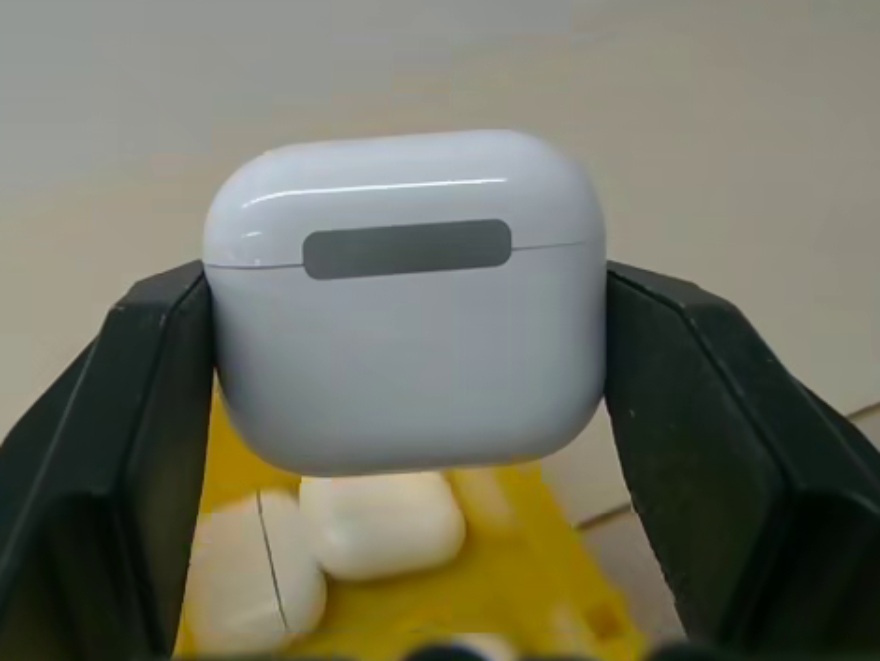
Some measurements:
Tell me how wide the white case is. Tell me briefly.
About 47mm across.
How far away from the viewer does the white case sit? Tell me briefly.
Around 88mm.
